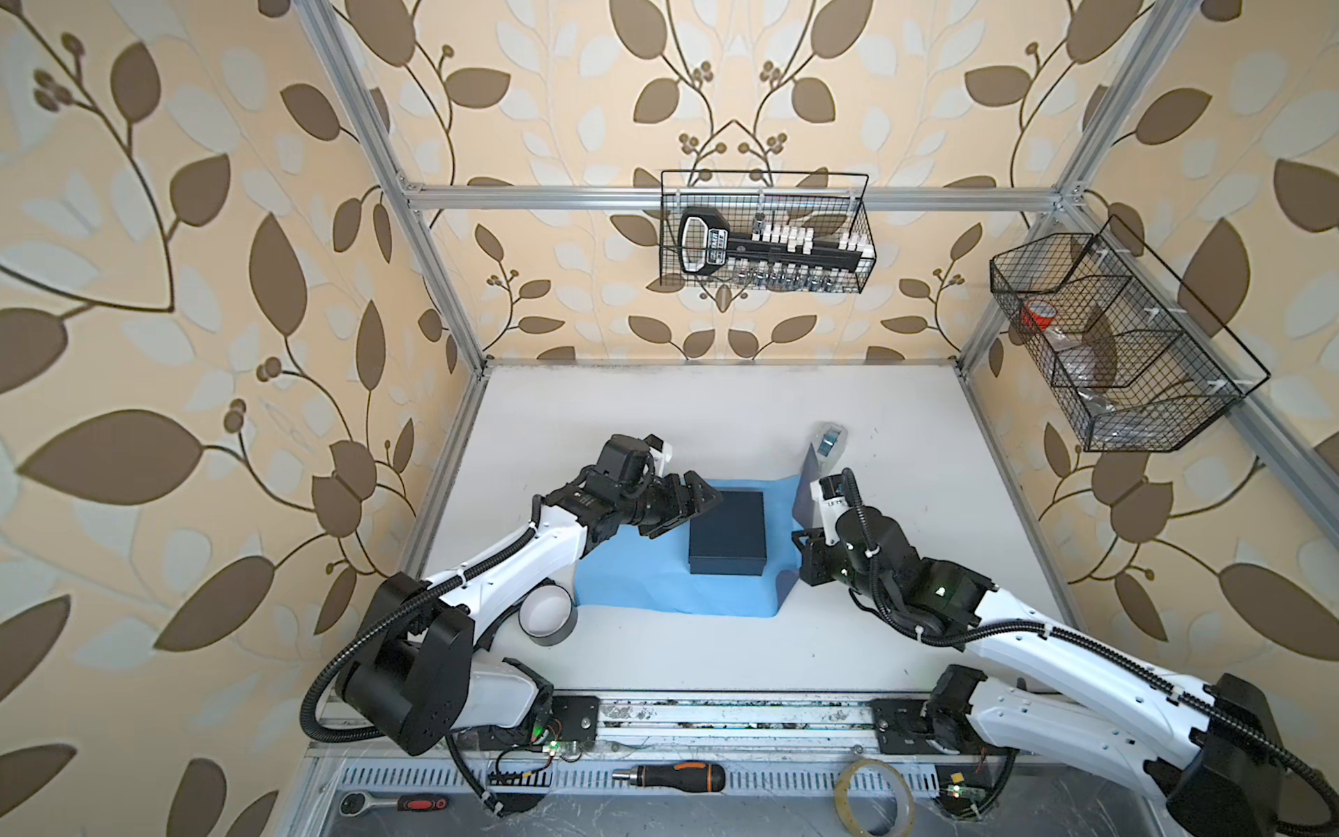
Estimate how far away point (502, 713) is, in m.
0.599
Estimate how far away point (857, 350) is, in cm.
123.7
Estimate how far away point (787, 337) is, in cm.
121.2
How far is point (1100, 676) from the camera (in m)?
0.459
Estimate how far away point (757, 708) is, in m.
0.775
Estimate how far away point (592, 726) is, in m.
0.750
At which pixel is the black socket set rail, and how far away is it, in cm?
(796, 253), 83.0 cm
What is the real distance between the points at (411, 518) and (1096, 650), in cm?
107.9
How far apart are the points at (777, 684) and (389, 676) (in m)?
0.570
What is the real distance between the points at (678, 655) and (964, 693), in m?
0.447
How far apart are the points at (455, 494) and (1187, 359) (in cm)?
119.5
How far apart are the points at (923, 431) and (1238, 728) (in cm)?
73.6
